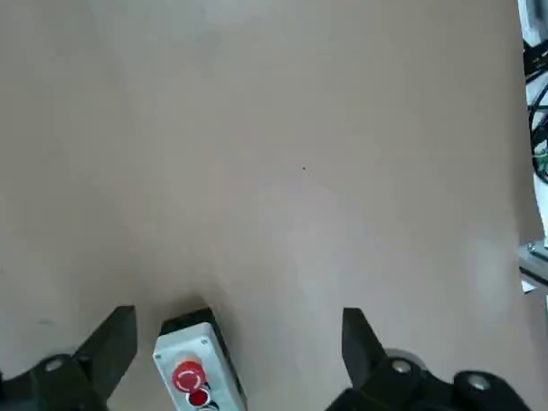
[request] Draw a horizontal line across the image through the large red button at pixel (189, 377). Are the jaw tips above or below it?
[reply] The jaw tips appear above the large red button at pixel (189, 377) in the image.
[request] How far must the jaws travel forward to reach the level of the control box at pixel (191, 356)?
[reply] Roughly 9.3 in ahead of the tips.
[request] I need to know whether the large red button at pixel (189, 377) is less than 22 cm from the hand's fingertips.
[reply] No
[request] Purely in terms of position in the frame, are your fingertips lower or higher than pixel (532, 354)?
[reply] The fingertips are higher in the frame.
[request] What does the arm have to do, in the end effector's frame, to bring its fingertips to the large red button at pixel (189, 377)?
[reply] Move 3.1 in left, 7.3 in down and 8.9 in forward.
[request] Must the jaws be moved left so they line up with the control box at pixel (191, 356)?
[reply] Yes
